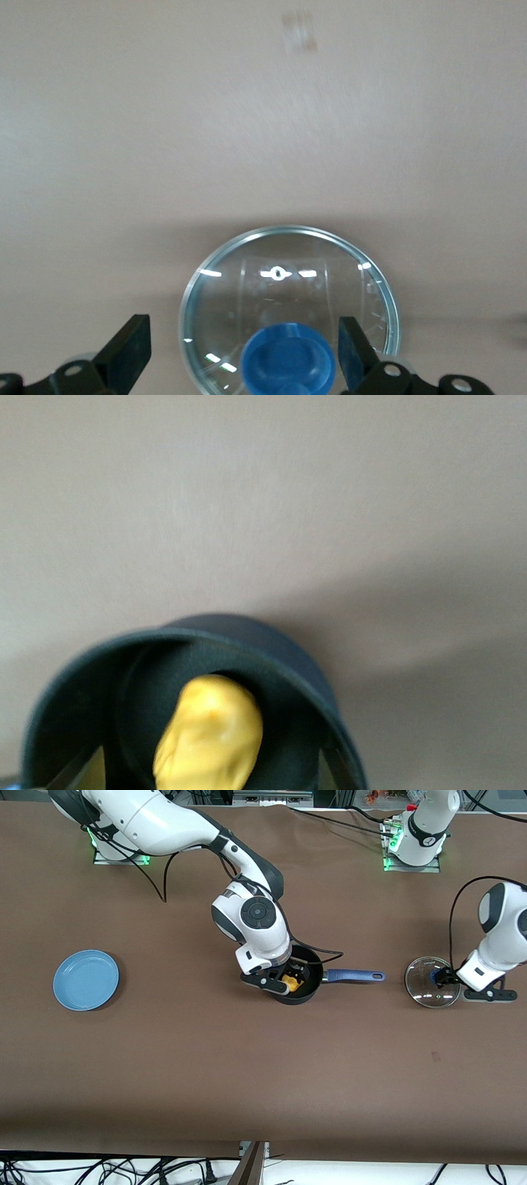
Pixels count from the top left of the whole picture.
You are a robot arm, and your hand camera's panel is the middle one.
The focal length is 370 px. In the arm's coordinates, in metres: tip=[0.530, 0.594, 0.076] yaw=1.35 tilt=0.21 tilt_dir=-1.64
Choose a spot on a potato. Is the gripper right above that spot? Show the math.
Potato: at (209, 747)
Spot straight below the gripper: (228, 730)
Offset right in the picture: about -0.009 m
Offset up in the picture: about -0.008 m
Picture right, in the arm's axes = (cos(yaw), sin(yaw)) = (cos(1.35), sin(1.35)) = (0.219, 0.976)
Picture up, in the arm's axes = (-sin(yaw), cos(yaw)) = (-0.976, 0.219)
Move = offset right * picture right + offset up * picture up = -0.009 * (0.219, 0.976) + (-0.008) * (-0.976, 0.219) = (0.006, -0.011) m
Goal = tip + move = (0.530, 0.594) + (0.006, -0.011) = (0.536, 0.583) m
Length of the move = sqrt(0.006^2 + (-0.011)^2) = 0.013 m
Lined up (within 0.02 m)? 0.013 < 0.02, so yes
